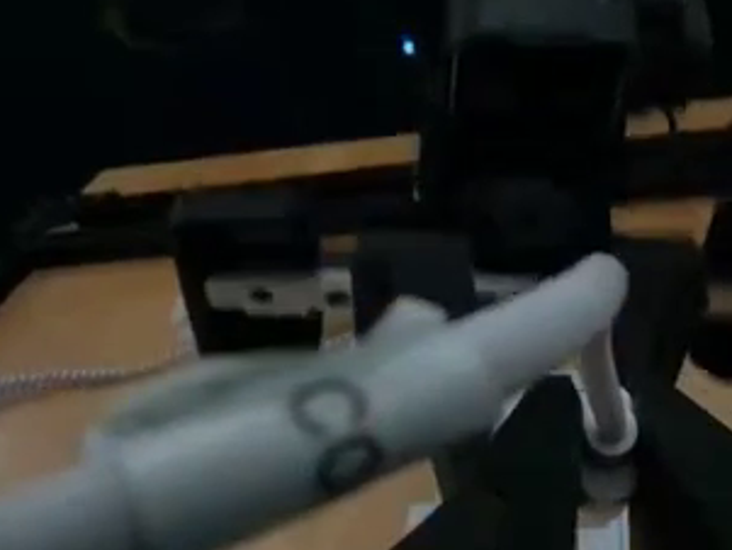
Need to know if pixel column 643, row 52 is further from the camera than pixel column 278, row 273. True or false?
False
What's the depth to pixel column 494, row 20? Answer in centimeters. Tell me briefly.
Roughly 17.6 cm.
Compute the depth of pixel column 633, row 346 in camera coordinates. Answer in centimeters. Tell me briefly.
It's about 18.1 cm away.
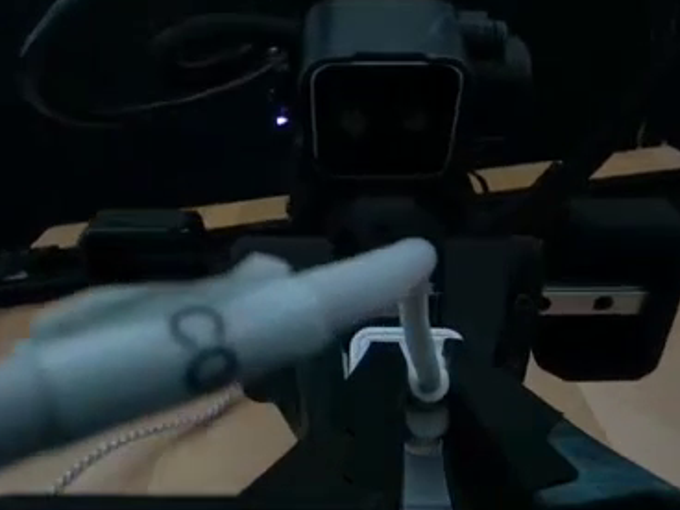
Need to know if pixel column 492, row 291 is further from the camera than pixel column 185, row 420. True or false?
False
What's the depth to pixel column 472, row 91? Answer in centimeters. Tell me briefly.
Roughly 16.7 cm.
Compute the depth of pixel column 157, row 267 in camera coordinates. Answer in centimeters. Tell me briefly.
It's about 18.0 cm away.
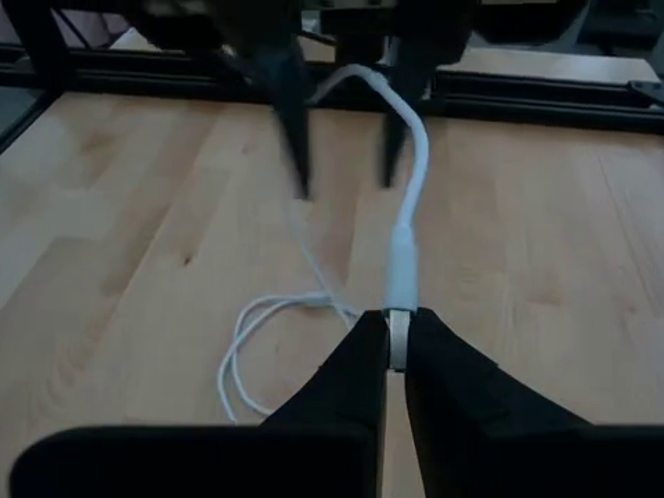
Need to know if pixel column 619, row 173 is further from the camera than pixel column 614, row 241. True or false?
True
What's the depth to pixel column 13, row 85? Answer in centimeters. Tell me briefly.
Roughly 54.5 cm.
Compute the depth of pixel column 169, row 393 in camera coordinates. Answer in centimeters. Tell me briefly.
It's about 29.7 cm away.
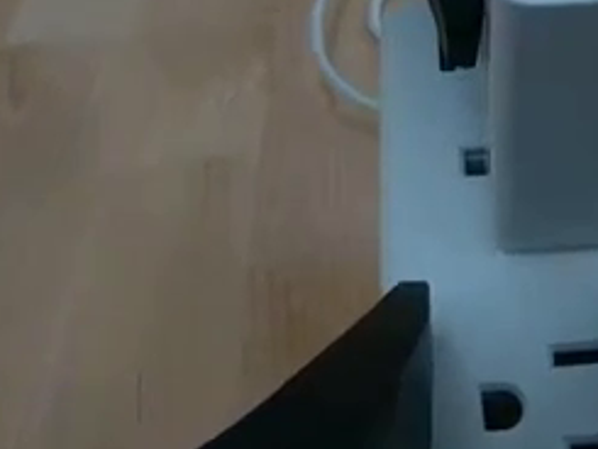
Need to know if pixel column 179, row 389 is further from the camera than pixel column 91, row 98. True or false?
False
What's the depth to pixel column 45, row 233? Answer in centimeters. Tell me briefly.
Roughly 22.8 cm.
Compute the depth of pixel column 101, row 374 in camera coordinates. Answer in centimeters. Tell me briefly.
It's about 19.8 cm away.
